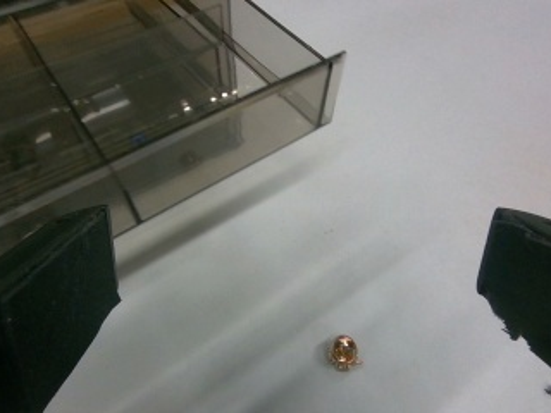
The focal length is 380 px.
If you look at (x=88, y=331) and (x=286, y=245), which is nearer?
(x=88, y=331)

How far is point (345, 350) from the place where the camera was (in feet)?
0.521

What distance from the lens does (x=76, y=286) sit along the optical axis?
71mm

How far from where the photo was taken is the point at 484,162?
0.228m

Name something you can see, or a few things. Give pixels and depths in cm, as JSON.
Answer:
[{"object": "tiny gold-orange bead", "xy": [345, 351], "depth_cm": 15.8}]

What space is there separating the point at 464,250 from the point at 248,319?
0.113 m

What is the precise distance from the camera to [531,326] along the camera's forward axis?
76 millimetres

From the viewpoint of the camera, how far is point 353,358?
15.8 centimetres

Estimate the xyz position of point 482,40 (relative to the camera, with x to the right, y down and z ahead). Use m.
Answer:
(0.168, -0.134, 0.306)

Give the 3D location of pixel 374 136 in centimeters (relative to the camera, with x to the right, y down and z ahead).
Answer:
(6.2, -4.4, 23.8)

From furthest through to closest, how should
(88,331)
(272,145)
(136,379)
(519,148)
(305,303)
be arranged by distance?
(519,148) → (305,303) → (136,379) → (272,145) → (88,331)

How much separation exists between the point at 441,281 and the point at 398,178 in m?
0.065

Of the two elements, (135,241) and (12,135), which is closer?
(12,135)

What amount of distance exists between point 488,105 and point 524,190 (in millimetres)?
73

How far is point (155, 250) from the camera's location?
18.7cm

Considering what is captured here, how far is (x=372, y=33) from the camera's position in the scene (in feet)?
1.015

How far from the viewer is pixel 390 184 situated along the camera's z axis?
21.5cm

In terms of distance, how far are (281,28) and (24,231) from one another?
0.101 m
